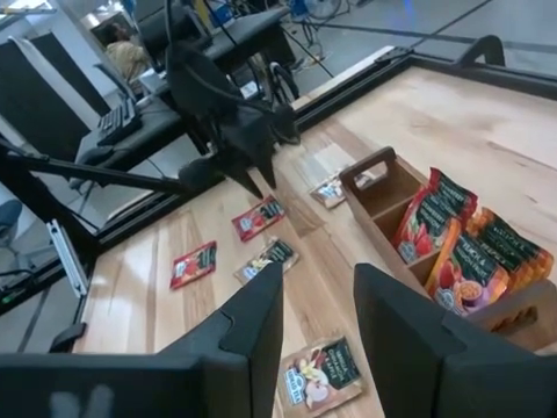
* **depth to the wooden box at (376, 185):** 44.7 cm
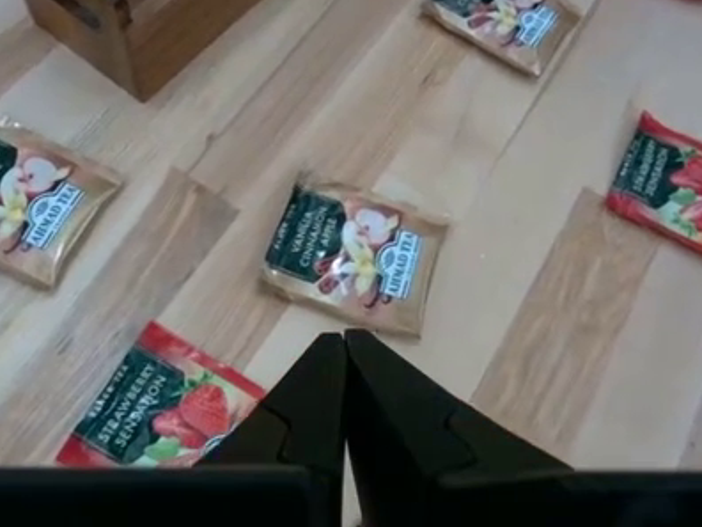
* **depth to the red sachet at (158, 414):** 22.6 cm
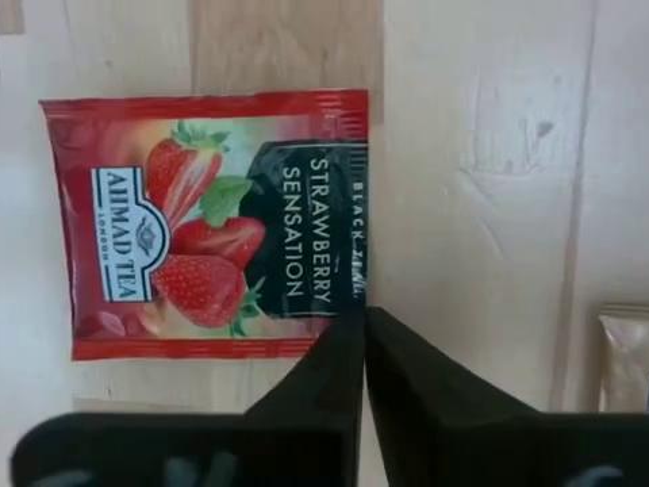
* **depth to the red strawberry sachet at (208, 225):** 8.6 cm
